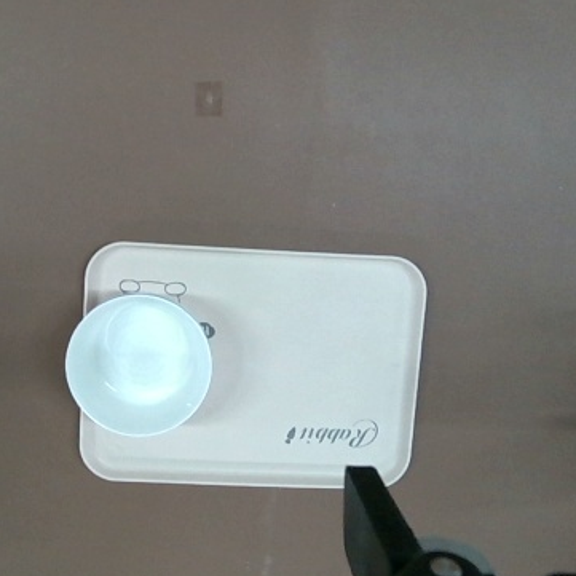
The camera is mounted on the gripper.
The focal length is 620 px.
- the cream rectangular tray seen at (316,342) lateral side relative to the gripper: right
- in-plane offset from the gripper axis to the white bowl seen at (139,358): left by 4.6 centimetres and down by 6.9 centimetres
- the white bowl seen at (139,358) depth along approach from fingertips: 37.6 centimetres
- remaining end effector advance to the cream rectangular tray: 39.7 centimetres
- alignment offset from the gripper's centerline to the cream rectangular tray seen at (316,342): right by 11.3 centimetres and down by 6.0 centimetres
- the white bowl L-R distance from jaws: left by 4.6 centimetres
